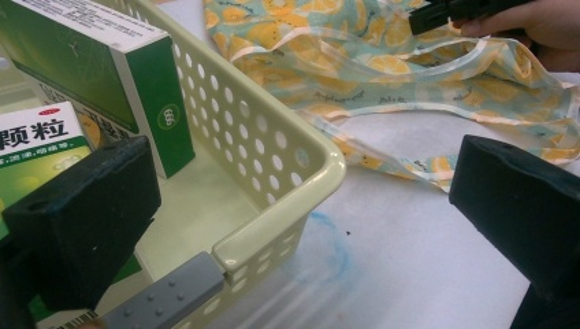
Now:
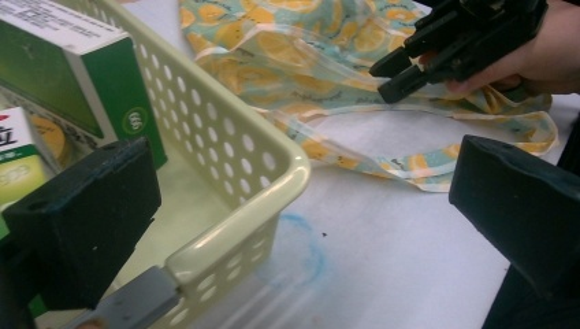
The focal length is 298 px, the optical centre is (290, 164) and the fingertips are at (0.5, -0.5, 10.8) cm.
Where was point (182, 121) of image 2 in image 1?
[212, 118]
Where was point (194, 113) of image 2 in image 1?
[226, 110]
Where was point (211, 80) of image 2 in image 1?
[245, 77]
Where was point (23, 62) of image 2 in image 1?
[68, 59]
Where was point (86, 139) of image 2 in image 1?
[121, 133]
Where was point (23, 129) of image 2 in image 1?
[74, 122]
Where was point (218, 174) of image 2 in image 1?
[246, 171]
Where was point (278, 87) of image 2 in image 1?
[301, 88]
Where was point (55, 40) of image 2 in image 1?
[101, 38]
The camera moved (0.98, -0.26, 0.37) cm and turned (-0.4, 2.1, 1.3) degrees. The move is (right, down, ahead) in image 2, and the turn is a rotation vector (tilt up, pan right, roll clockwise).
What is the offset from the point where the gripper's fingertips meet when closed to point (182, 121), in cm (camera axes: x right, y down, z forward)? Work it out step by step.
Same point in image 1: (212, 118)
Lens distortion: small
Corrected for the turn = (212, 118) rotated by (0.4, -2.1, -1.3) degrees = (199, 117)
Parallax in x = 199 - 182 = 17 px
Pixels from centre = 199 - 290 = -91 px
Depth = (focal length × move right - pixels from centre × move ahead) / parallax = (298 × 0.98 - (-91) × 0.37) / 17 = (292.04 - (-33.67)) / 17 = 325.71 / 17 = 19.2 cm
Right of the camera = (x - centre x) × depth / focal length = (182 - 290) × 19.2 / 298 = -7.0 cm
Down from the camera = (y - centre y) × depth / focal length = (121 - 164) × 19.2 / 298 = -2.8 cm
From the fingertips = (right, down, depth) - fingertips = (-7.0, -2.8, 19.2) - (0.5, -0.5, 10.8) = (-7.5, -2.3, 8.4) cm
Between the fingers? no
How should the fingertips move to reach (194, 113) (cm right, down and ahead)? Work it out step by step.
Same point in image 1: (226, 110)
Lens distortion: small
Corrected for the turn = (226, 110) rotated by (0.4, -2.1, -1.3) degrees = (213, 109)
Parallax in x = 213 - 194 = 19 px
Pixels from centre = 213 - 290 = -77 px
Depth = (focal length × move right - pixels from centre × move ahead) / parallax = (298 × 0.98 - (-77) × 0.37) / 19 = (292.04 - (-28.49)) / 19 = 320.53 / 19 = 16.9 cm
Right of the camera = (x - centre x) × depth / focal length = (194 - 290) × 16.9 / 298 = -5.4 cm
Down from the camera = (y - centre y) × depth / focal length = (113 - 164) × 16.9 / 298 = -2.9 cm
From the fingertips = (right, down, depth) - fingertips = (-5.4, -2.9, 16.9) - (0.5, -0.5, 10.8) = (-5.9, -2.4, 6.1) cm
Between the fingers? no
